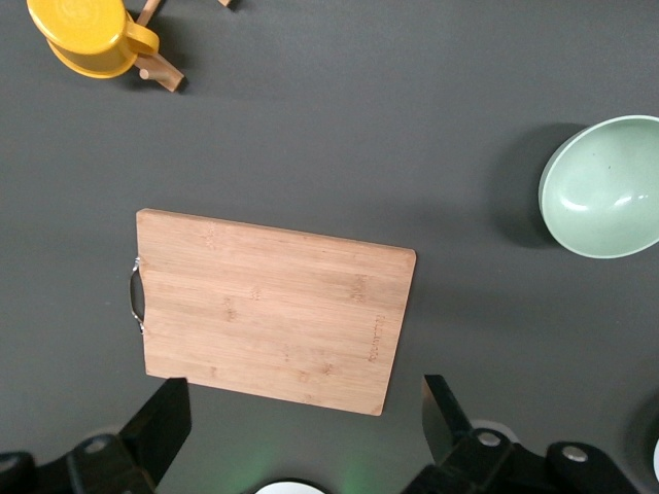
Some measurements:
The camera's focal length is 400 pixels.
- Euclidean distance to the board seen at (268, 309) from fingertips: 33.5 cm.
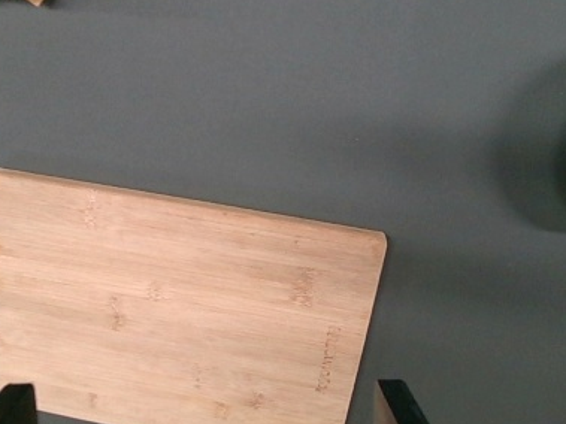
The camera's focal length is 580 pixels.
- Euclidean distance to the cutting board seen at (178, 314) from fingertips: 33.5 cm.
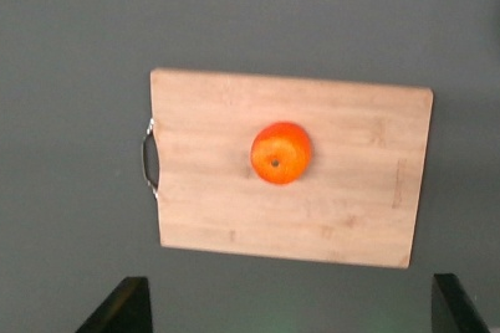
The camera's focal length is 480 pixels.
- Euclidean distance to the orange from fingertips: 36.0 cm.
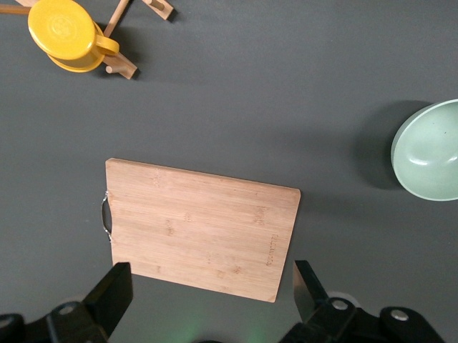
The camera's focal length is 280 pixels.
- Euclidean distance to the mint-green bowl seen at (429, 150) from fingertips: 38.1 cm.
